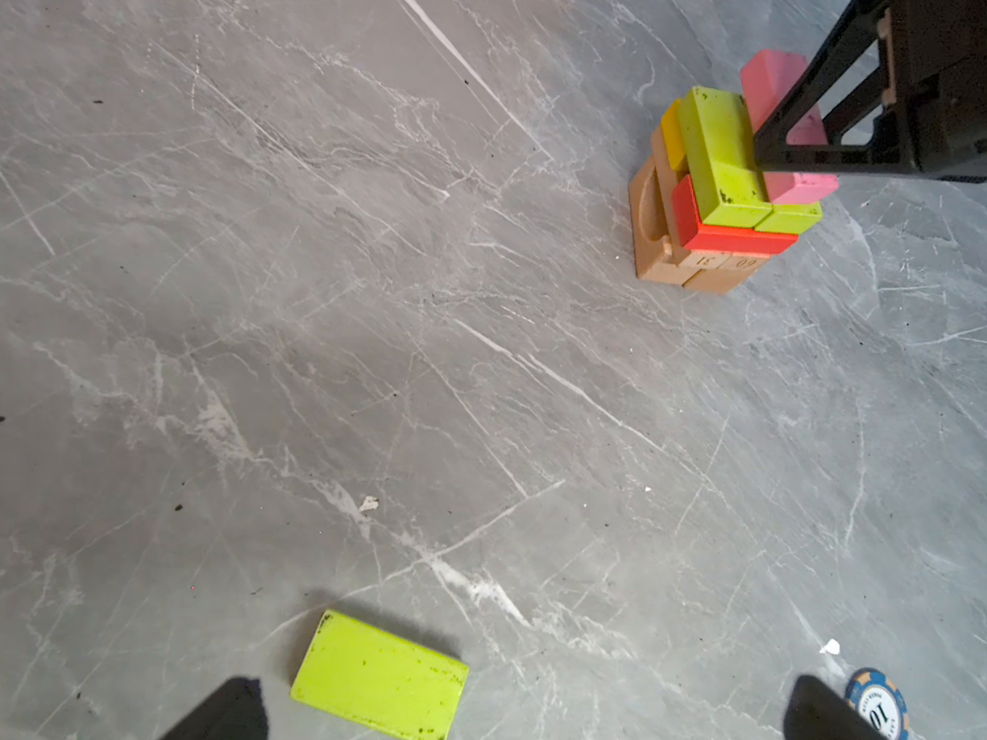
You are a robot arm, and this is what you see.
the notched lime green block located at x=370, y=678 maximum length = 5.9 cm
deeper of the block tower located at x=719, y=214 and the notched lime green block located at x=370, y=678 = the block tower
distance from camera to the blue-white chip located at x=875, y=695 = 28.4 cm
